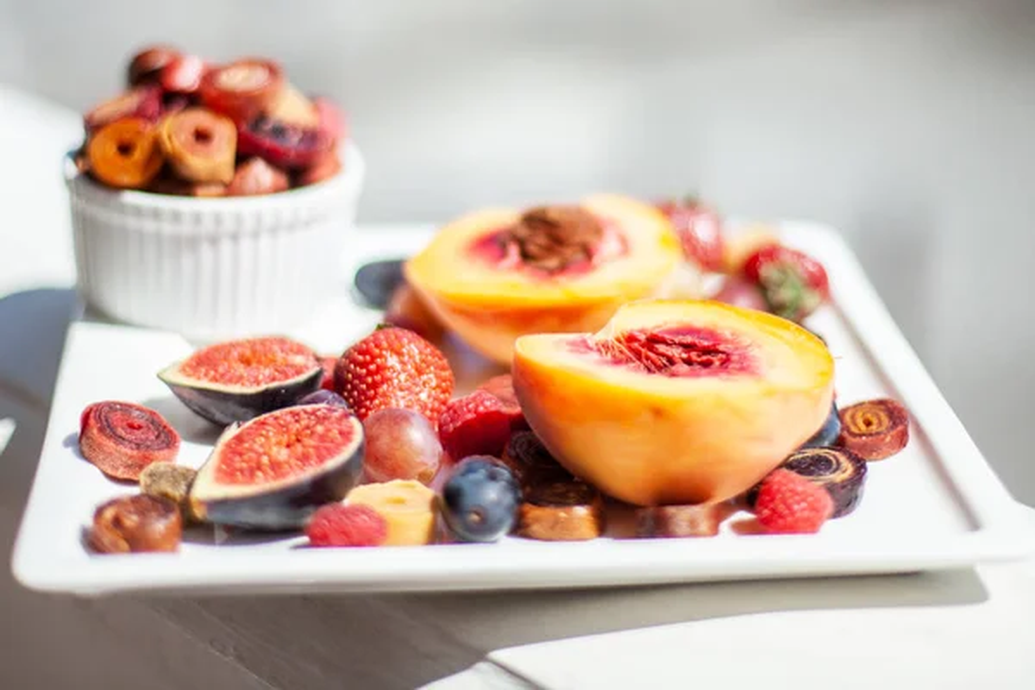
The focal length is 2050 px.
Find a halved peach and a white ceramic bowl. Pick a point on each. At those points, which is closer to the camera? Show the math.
Halved peach: at (675, 397), depth ≈ 47.4 cm
White ceramic bowl: at (213, 254), depth ≈ 60.2 cm
Depths: 47.4 < 60.2
Closer to the camera: halved peach
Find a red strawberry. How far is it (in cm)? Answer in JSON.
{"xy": [394, 375], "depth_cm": 54.0}
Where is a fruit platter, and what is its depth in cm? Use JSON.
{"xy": [518, 423], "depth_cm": 52.5}
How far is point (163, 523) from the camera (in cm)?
46.6
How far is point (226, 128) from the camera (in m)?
0.583
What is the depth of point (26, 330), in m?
0.626
